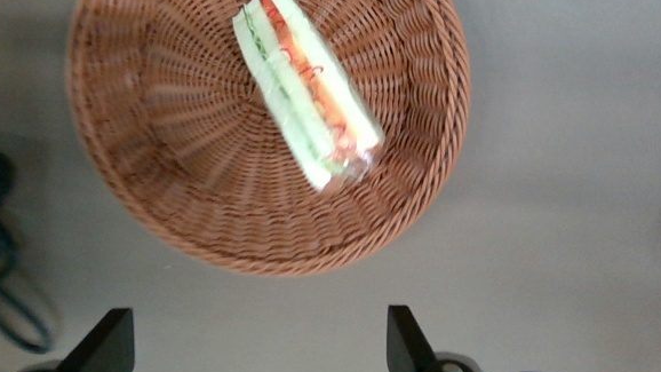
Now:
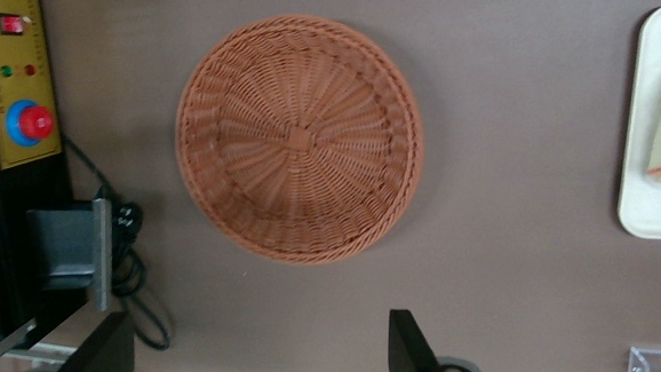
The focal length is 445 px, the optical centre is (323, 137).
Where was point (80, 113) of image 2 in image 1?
out of view
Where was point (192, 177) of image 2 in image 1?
[92, 132]
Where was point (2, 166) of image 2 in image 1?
out of view
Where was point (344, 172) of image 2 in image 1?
hidden
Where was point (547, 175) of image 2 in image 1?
[605, 184]
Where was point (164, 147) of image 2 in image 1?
[51, 73]
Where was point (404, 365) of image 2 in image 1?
on the gripper
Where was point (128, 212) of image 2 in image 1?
out of view
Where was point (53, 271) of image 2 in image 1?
out of view
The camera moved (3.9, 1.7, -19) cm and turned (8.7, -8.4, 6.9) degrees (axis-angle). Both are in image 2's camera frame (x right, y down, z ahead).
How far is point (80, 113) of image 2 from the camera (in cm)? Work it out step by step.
Match in image 1: out of view, so can't triangulate
Depth by eye: about 61.4 cm
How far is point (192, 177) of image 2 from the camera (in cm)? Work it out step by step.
Match in image 1: (92, 132)
Lens distortion: small
With the camera's turn undone = (92, 132) rotated by (-8.7, 8.4, -6.9) degrees = (172, 221)
Shift in y = 221 - 177 = 44 px
Pixels from centre = 221 - 137 = 84 px
Depth = (focal length * move down - pixels from centre * move ahead) / shift = (445 * 1.7 - 84 * (-19)) / 44 = (756.5 - (-1596)) / 44 = 2352.5 / 44 = 53.5 cm
